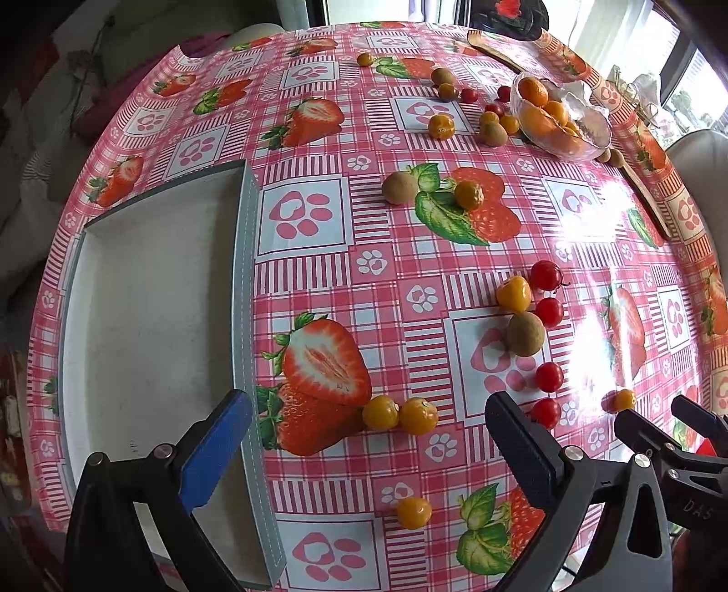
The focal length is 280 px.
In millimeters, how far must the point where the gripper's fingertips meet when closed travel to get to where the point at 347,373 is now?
36

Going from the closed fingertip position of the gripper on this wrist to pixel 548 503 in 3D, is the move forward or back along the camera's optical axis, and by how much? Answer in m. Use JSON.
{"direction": "back", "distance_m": 0.079}

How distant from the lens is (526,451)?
70mm

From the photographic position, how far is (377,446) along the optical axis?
15.2cm

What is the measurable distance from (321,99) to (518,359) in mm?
308

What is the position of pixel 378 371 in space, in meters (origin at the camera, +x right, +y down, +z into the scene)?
(0.007, 0.036, 0.164)

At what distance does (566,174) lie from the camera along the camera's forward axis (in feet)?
0.680

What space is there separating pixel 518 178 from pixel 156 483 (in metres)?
0.295

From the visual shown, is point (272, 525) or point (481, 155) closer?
point (272, 525)

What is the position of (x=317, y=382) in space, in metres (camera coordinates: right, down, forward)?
(-0.030, 0.043, 0.163)

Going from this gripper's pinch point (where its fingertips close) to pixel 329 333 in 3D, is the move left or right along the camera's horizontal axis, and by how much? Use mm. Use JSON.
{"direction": "left", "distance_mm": 23}

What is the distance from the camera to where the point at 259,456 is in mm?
143

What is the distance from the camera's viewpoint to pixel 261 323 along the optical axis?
0.174 meters

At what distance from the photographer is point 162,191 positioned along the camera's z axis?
0.175 m

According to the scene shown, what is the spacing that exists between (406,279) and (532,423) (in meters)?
0.121

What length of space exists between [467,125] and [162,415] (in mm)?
366

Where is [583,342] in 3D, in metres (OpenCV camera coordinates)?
(0.162, 0.023, 0.163)

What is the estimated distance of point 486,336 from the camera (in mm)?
167

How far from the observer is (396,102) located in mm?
234

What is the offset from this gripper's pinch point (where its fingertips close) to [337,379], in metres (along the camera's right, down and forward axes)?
(-0.017, 0.006, 0.033)

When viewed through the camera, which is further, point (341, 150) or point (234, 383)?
point (341, 150)

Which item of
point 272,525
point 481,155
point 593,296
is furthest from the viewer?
point 481,155

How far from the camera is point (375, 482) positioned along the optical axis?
0.146 meters

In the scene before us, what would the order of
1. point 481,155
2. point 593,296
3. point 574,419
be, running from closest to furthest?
point 574,419 < point 593,296 < point 481,155

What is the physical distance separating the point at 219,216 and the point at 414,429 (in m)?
0.209

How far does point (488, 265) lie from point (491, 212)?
4.8cm

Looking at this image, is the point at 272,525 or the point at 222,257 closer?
the point at 272,525
